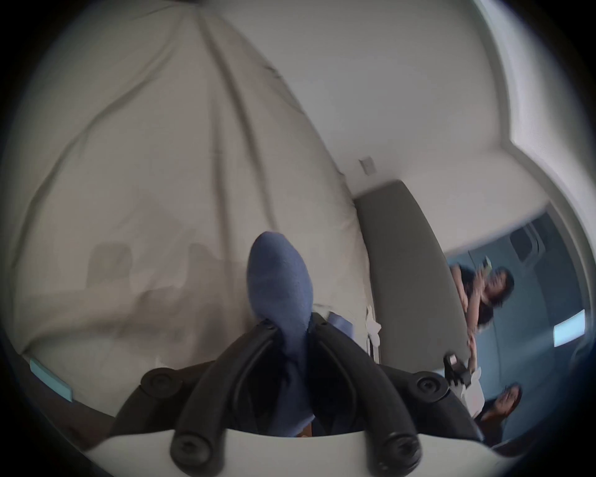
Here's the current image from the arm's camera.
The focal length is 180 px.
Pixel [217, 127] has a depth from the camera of 10.5 inches.
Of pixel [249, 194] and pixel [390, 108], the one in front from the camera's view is pixel [249, 194].
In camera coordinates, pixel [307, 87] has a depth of 36.7 inches.
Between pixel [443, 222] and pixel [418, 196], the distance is 13.6 inches.
